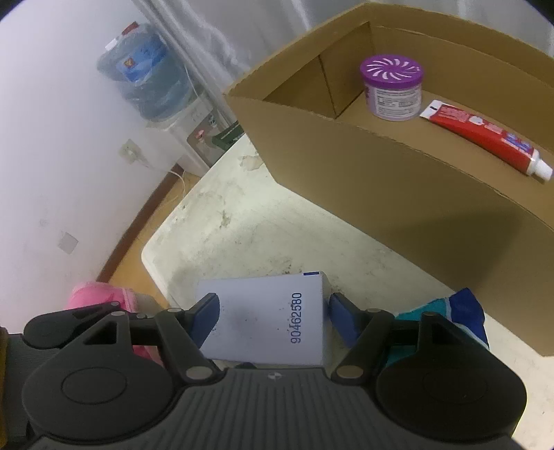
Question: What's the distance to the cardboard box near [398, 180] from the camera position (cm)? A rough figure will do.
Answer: 10 cm

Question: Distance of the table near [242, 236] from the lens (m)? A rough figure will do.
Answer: 0.23 m

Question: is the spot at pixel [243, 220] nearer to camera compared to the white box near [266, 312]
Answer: no

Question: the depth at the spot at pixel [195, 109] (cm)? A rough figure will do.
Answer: 88 cm

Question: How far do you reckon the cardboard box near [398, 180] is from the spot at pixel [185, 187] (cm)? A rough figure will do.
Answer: 117 cm

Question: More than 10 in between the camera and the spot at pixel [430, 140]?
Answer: no

